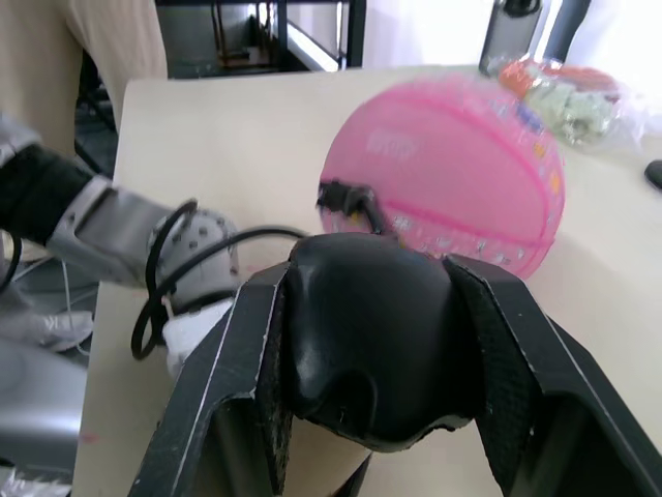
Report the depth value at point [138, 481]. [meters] 0.049 m
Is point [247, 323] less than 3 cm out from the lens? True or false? False
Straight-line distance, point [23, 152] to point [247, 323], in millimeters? 265 mm
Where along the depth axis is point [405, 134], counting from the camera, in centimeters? 24.7 cm
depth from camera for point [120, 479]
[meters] 0.234 m
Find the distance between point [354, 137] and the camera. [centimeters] 27.2 cm
